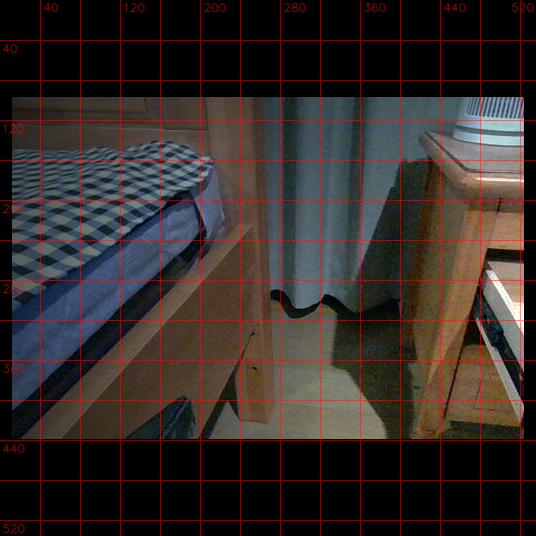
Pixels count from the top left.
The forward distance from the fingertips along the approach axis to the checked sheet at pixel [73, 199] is nine inches.
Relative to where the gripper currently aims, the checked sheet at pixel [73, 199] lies eight inches to the left and zero inches up.
